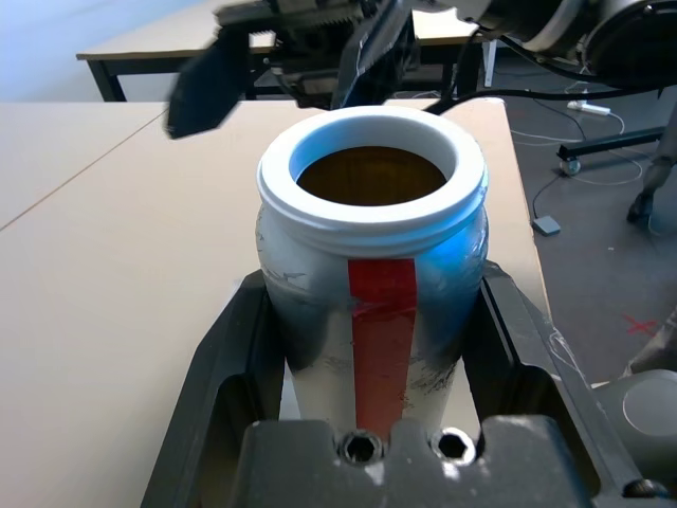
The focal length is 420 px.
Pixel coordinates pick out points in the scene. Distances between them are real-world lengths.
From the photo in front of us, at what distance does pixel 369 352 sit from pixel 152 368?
0.893 ft

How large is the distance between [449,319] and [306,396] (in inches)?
1.86

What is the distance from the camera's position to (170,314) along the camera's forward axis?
1.169 ft

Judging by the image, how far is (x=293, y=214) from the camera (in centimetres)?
7.6

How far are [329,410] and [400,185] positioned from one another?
6.2cm

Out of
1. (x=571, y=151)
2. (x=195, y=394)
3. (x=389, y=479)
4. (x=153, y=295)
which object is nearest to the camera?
(x=389, y=479)

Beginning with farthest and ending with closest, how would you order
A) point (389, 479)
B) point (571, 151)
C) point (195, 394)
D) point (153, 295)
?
1. point (571, 151)
2. point (153, 295)
3. point (195, 394)
4. point (389, 479)

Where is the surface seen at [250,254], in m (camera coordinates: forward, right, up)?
(0.422, -0.092, 0.000)

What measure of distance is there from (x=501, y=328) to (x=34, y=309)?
41.4cm

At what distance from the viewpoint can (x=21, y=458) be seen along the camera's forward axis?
0.852 ft

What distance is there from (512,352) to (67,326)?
14.87 inches

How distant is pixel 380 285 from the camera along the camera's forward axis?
79 millimetres

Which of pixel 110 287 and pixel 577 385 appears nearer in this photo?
pixel 577 385

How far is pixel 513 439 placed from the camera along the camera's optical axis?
2.39 inches

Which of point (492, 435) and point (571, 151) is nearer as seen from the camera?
point (492, 435)

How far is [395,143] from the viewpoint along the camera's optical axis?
10.1 centimetres

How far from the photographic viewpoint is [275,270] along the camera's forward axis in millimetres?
89

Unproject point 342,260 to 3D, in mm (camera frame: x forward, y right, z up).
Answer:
(77, 0, -1)

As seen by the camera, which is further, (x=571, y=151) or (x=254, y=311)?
(x=571, y=151)

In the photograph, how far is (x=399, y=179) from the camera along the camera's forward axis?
0.349 feet

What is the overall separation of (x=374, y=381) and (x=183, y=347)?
0.873 ft

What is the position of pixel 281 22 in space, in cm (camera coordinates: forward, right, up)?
(24.2, -3.5, 13.5)

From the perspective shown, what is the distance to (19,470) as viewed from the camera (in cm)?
25.4
